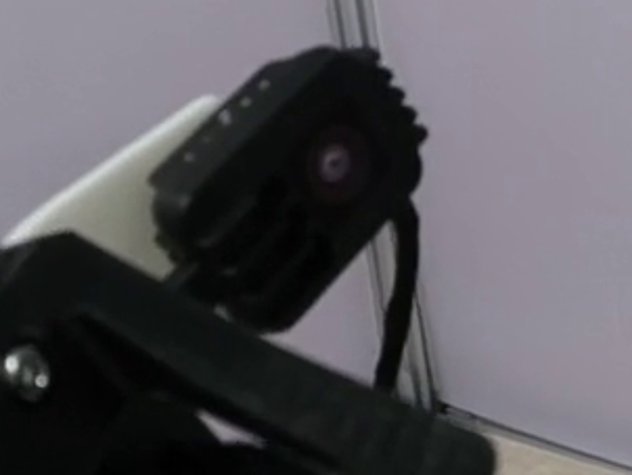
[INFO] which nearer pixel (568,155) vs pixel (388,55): Pixel (568,155)
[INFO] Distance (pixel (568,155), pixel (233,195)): 65.9 centimetres
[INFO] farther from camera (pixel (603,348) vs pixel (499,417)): Pixel (499,417)
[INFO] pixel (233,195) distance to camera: 18.9 centimetres
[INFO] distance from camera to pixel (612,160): 77.7 centimetres
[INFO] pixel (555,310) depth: 86.8 centimetres
